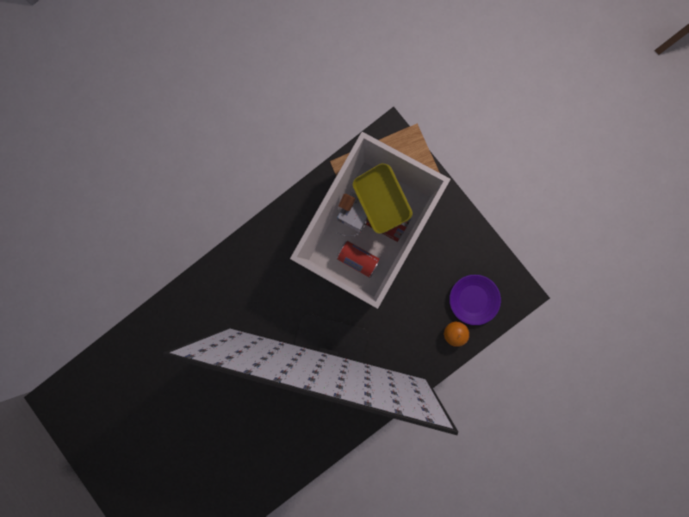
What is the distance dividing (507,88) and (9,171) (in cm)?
262.1

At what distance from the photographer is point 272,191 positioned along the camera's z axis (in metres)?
1.981

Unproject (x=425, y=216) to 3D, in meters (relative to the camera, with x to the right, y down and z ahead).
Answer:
(0.206, -0.107, 0.996)

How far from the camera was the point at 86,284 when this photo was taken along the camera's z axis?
2.015m

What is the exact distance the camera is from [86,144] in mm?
2048

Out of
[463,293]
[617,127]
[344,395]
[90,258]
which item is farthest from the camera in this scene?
[90,258]

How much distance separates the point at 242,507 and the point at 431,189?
1.132m

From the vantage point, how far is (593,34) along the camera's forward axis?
192.4 cm

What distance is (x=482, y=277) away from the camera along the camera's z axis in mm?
1177

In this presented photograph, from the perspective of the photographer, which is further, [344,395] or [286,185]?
[286,185]

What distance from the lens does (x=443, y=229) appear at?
47.70 inches

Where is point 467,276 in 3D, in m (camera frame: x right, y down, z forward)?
(0.372, 0.053, 1.178)

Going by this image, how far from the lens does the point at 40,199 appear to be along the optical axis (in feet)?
6.723

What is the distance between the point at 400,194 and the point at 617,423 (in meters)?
1.691

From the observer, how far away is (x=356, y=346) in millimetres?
1201

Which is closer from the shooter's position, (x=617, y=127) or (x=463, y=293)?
(x=463, y=293)

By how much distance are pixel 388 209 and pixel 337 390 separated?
0.499m

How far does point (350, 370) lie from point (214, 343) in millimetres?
341

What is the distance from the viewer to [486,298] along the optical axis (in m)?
1.191

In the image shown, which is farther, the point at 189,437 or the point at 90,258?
the point at 90,258

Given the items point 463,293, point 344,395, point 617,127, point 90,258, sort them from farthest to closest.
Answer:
point 90,258 → point 617,127 → point 463,293 → point 344,395

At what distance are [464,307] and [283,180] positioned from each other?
1.173 metres

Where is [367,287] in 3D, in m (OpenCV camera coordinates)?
(0.071, 0.090, 1.213)
